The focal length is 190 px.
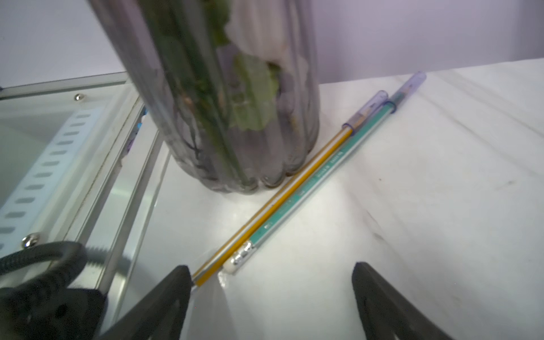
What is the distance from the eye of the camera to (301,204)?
0.406 feet

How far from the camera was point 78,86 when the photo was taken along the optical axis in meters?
0.229

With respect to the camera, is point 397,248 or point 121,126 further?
point 121,126

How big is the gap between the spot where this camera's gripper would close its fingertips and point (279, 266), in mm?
13

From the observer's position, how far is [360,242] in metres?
0.108

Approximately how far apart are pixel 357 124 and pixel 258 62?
0.104 m

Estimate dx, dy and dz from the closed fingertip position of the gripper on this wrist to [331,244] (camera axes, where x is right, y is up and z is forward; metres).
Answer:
(0.035, 0.009, 0.014)

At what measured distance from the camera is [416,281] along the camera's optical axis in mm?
95

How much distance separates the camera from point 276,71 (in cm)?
7.9

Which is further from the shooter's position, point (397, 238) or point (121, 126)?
point (121, 126)

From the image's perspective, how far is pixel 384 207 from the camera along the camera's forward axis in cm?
11.6

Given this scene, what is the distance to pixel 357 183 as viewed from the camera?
126mm

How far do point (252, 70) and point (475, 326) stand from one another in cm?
14.1

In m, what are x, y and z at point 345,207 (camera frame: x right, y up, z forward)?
(0.048, -0.024, 0.119)

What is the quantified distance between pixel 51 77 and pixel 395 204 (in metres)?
0.382

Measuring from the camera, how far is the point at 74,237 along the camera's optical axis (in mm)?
131

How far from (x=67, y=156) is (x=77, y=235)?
8.3 cm

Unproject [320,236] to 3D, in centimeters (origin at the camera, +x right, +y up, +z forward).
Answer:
(3.1, -3.9, 11.2)

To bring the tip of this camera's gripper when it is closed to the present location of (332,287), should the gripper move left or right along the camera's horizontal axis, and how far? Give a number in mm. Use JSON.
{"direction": "right", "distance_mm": 32}

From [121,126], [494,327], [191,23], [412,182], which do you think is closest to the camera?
[191,23]

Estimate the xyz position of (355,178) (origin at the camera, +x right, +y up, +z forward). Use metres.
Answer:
(0.059, -0.008, 0.128)

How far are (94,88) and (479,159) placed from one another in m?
0.364

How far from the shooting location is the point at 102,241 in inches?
5.01

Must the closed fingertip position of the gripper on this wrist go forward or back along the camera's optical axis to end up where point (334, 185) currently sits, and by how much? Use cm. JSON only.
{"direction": "forward", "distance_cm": 3.2}

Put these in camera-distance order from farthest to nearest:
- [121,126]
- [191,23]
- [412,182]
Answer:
[121,126], [412,182], [191,23]

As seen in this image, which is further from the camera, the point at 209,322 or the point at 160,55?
the point at 209,322
